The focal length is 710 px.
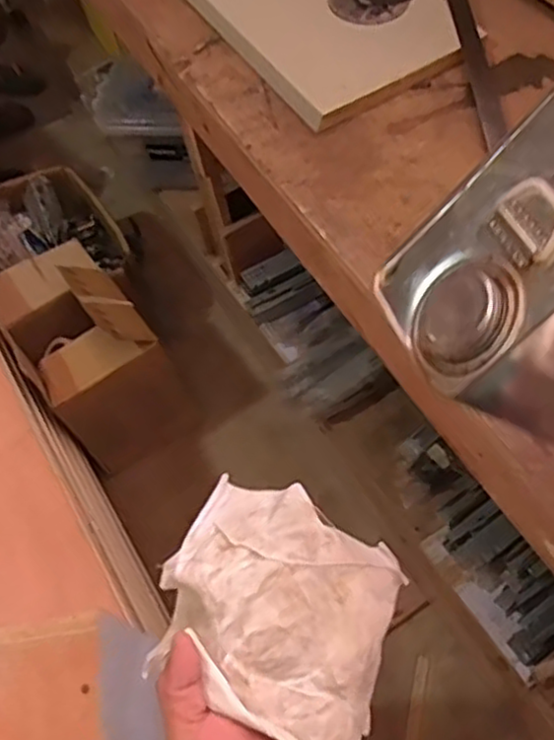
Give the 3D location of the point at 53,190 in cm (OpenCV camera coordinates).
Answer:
(-45.9, -37.1, 154.4)

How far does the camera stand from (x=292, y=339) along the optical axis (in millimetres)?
1322

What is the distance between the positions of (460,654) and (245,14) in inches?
44.15

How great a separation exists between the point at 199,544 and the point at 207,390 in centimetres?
106.9

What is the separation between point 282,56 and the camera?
837 mm

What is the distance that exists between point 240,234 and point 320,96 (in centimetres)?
52.5

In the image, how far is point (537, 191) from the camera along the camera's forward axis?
1.163 feet

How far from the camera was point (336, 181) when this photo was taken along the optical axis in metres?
0.768

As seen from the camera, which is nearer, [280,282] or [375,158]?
[375,158]

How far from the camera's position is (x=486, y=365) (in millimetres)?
353

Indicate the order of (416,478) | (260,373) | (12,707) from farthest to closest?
(260,373) > (416,478) > (12,707)

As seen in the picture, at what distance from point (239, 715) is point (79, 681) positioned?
0.204 meters

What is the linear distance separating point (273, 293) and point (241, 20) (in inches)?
19.78

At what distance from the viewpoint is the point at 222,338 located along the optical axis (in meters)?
1.693

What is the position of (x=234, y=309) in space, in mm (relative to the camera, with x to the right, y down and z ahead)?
(-96, -141, 1684)

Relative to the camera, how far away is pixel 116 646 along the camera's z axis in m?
0.592

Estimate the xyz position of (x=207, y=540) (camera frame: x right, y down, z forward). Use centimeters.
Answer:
(-4.3, 10.7, 45.0)

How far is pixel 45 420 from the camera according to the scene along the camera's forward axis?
124.1 centimetres

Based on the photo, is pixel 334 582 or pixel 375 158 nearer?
pixel 334 582

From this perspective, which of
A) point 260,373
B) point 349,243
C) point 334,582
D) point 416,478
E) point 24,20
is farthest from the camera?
point 24,20

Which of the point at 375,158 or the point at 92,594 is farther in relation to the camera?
the point at 92,594

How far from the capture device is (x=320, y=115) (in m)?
0.796

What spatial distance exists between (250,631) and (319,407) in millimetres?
790
